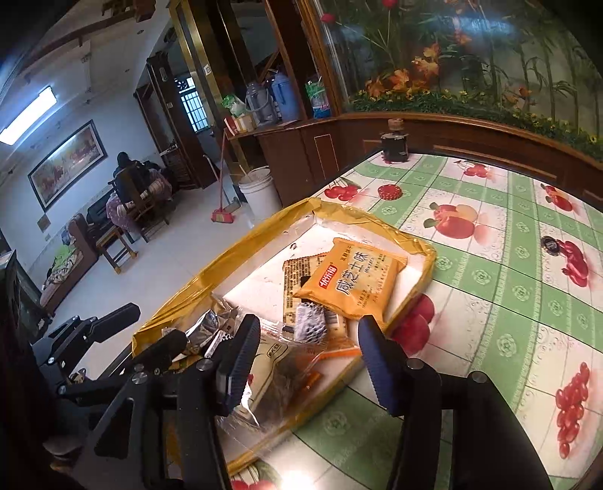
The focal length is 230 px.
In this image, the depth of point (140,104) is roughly 113.1 inches.
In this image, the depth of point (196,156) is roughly 121.0 inches.
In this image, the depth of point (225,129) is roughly 65.5 inches.
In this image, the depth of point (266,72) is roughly 55.0 inches.
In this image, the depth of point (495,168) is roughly 13.0 inches.
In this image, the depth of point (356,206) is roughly 13.7 inches.
